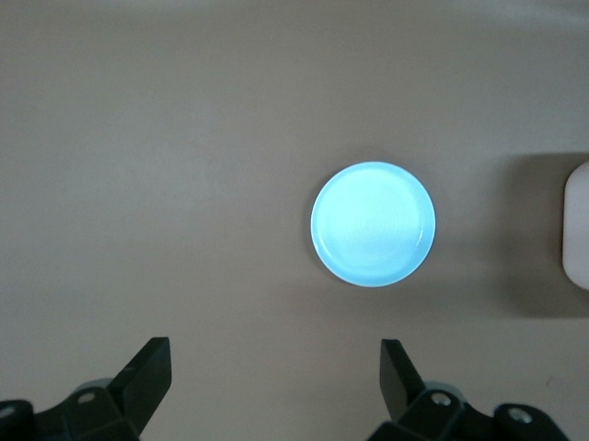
For a two-finger grasp, how wide is the light blue plate at pixel column 373, row 216? Reply in plain English.
Answer:
I'd say 185 millimetres.
